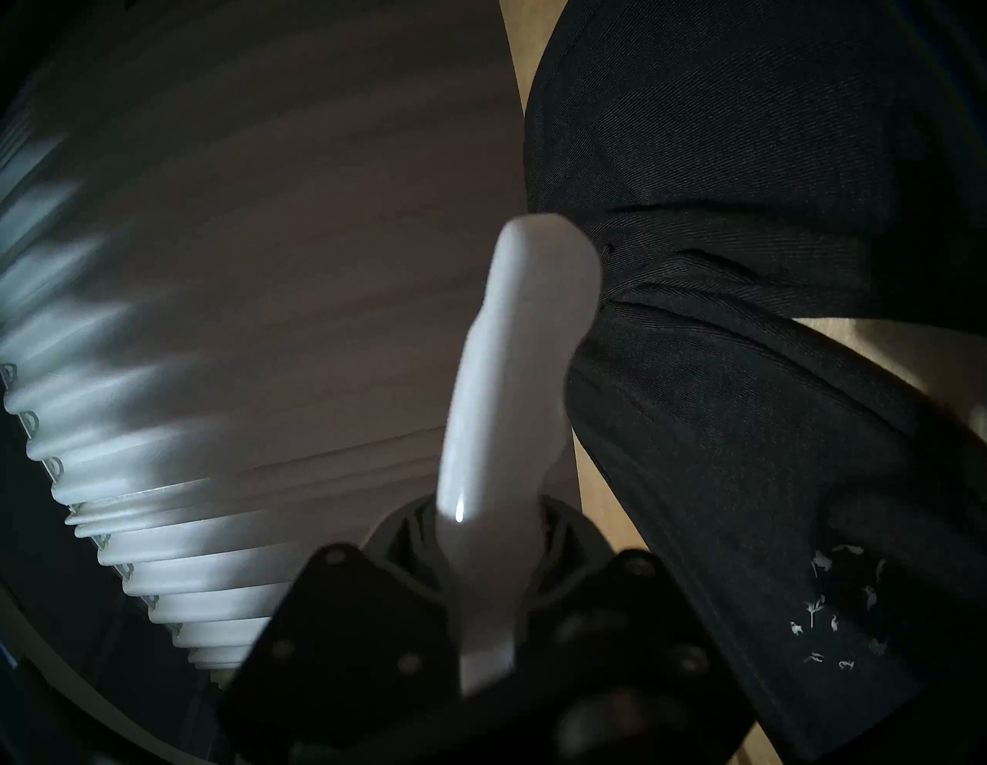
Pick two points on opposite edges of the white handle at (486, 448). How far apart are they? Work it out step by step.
Actual span ≈ 2.6 cm
Opposite edges: (445, 440), (552, 463)
Span in the image = √((552 − 445)² + (463 − 440)²) = 109 px
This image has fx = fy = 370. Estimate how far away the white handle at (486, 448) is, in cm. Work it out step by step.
Distance = focal length × actual span / span in the image = 370 × 2.6 / 109 = 8.8 cm
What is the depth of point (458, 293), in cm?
113.8
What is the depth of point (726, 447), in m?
0.210
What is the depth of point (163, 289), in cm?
100.2
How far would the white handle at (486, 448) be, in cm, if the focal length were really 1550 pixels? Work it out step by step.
Distance = focal length × actual span / span in the image = 1550 × 2.6 / 109 = 37.0 cm
